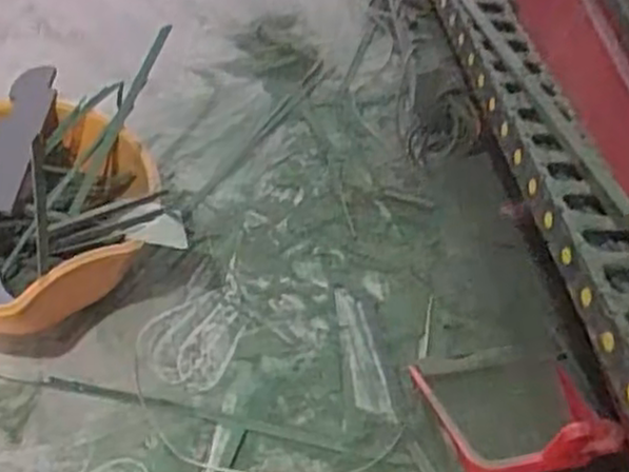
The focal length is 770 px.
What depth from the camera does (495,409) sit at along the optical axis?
1254 mm

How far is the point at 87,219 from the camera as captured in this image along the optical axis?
1.29 metres

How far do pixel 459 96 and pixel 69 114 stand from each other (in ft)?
2.56

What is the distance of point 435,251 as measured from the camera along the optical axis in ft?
5.04

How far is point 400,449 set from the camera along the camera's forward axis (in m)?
1.24

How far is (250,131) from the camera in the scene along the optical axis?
5.462ft

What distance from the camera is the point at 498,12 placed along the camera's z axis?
134.6 cm

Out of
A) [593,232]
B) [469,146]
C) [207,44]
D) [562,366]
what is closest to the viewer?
[593,232]

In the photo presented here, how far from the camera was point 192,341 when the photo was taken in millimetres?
1318

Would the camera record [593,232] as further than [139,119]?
No

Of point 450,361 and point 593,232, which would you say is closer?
point 593,232

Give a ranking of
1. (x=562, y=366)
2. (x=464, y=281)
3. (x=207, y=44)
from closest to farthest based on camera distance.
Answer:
(x=562, y=366), (x=464, y=281), (x=207, y=44)

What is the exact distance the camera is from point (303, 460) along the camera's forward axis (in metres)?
1.21

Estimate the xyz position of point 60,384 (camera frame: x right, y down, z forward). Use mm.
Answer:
(-420, 245, 1242)

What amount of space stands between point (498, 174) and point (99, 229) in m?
0.82

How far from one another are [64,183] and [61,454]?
511 millimetres

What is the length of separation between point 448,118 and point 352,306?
18.70 inches

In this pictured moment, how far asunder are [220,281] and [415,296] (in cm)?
36.6

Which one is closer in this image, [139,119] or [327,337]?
[327,337]

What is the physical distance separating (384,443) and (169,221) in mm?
493

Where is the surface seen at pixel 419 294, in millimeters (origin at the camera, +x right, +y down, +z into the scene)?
(196, 109, 1460)

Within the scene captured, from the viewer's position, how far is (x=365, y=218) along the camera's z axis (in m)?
1.58

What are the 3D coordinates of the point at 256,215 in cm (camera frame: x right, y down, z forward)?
(-11.7, -4.1, 153.9)
